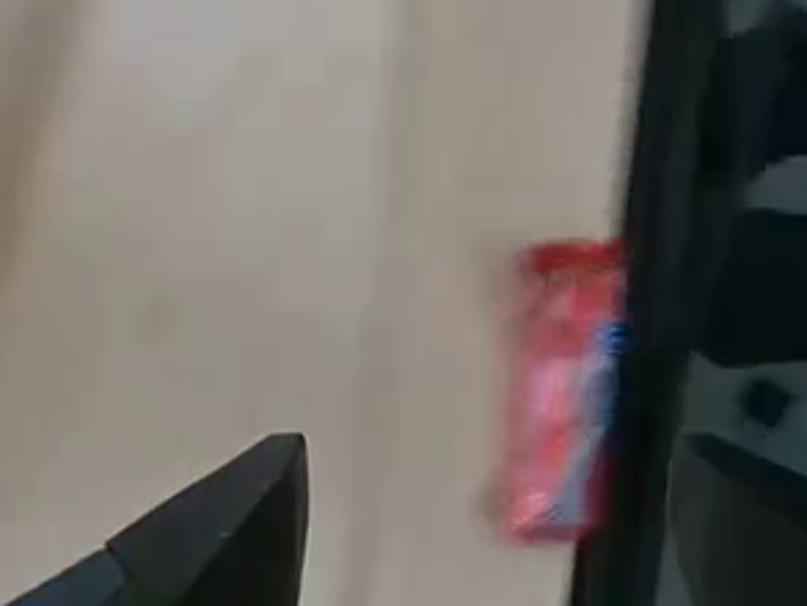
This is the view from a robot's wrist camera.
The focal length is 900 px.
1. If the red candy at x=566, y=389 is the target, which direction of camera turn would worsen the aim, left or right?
left
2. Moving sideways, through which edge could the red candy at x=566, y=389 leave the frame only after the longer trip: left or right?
left
